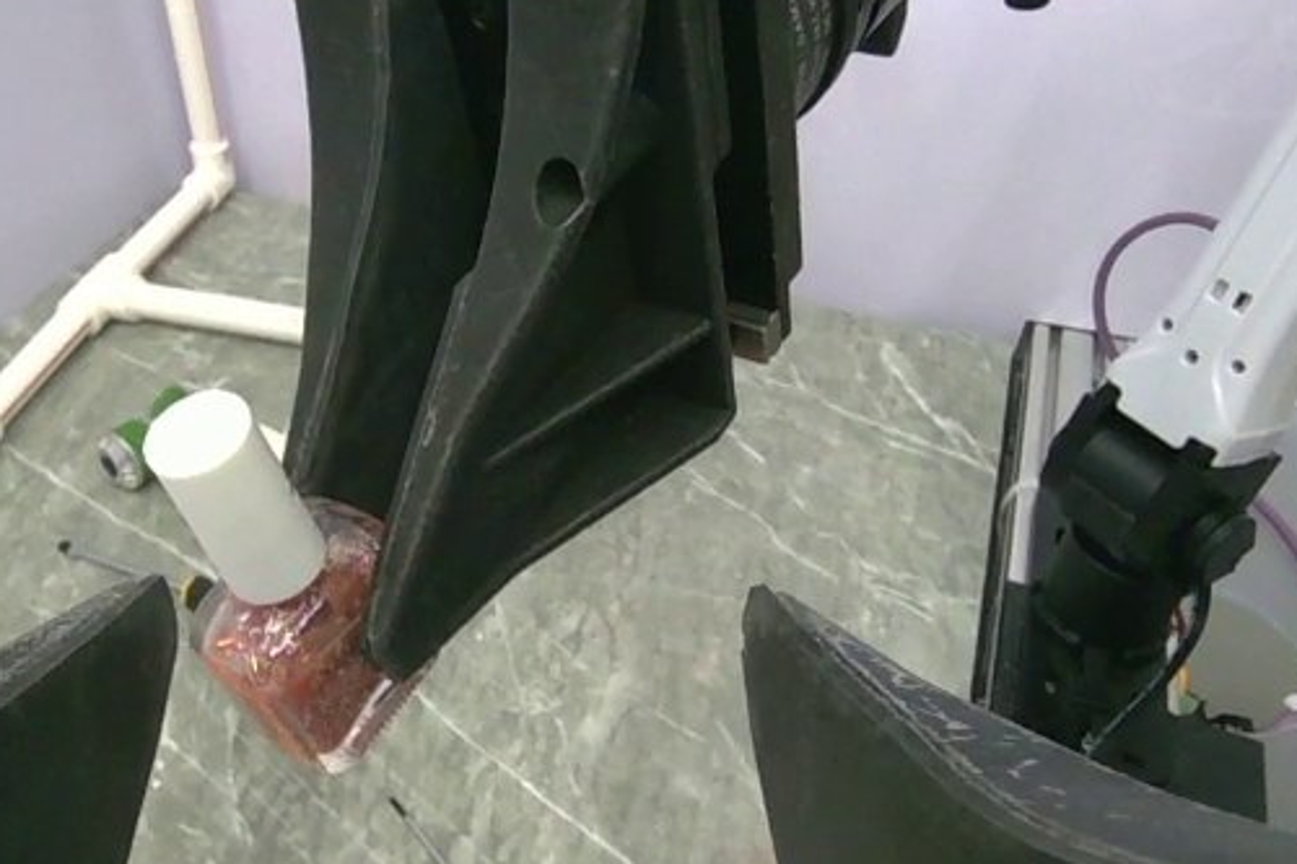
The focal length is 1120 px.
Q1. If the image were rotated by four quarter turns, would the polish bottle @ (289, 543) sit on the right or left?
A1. Left

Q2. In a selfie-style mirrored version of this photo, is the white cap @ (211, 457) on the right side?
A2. Yes

